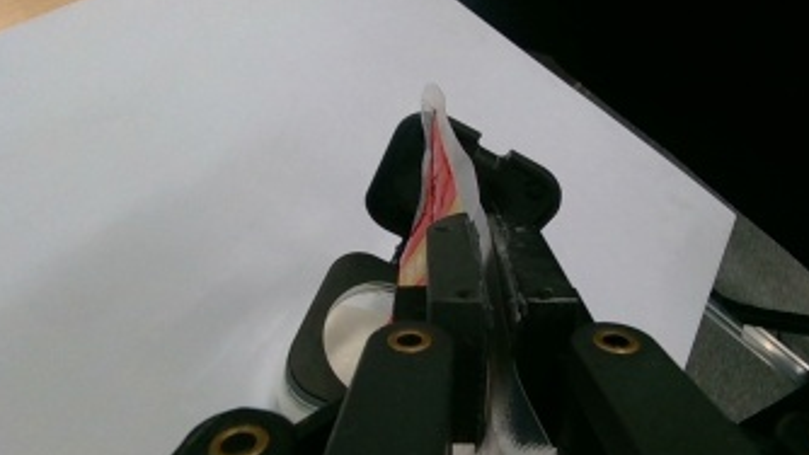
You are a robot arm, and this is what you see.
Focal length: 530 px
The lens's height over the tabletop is 301 mm.
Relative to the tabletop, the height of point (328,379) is 82 mm.
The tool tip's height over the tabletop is 210 mm.
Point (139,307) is 0 mm above the tabletop.
